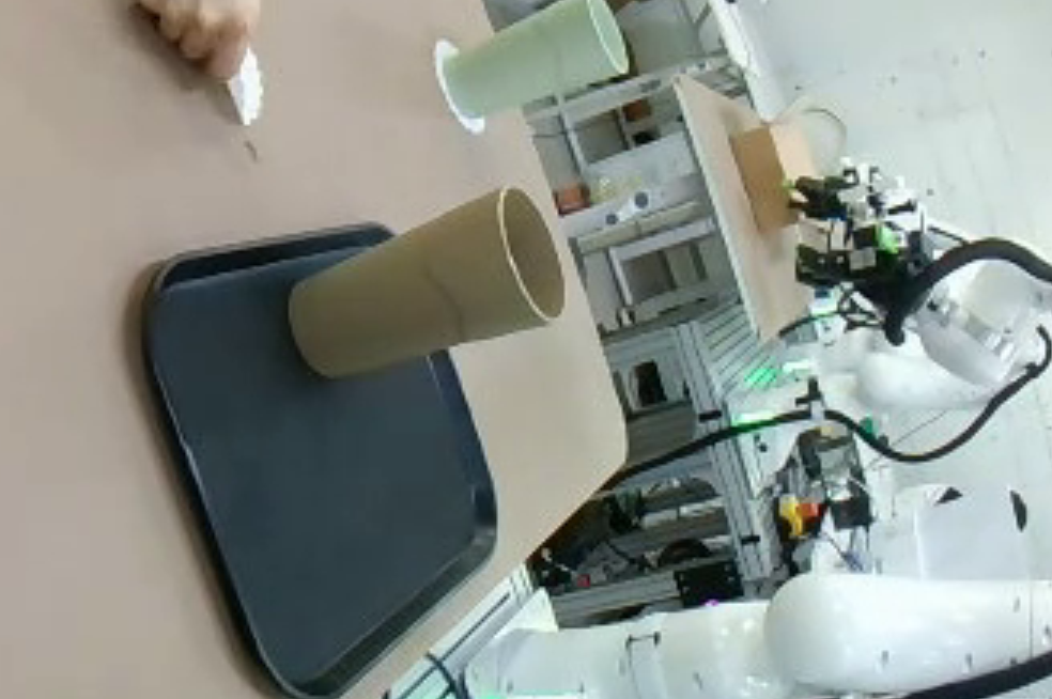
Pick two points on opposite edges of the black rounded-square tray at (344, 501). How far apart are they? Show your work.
Real size ≈ 26.5 cm
Edge pixels: (253, 245), (396, 640)
Apparent size = √((396 − 253)² + (640 − 245)²) = 420 px
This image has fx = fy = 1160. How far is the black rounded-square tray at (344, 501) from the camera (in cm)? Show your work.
Distance from the camera = focal length × real size ÷ apparent size = 1160 × 26.5 ÷ 420 = 73.2 cm
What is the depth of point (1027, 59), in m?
4.08
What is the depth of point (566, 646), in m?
1.17
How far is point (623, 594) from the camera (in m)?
2.73
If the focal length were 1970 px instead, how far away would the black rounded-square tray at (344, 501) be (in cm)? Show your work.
Distance from the camera = focal length × real size ÷ apparent size = 1970 × 26.5 ÷ 420 = 124.3 cm
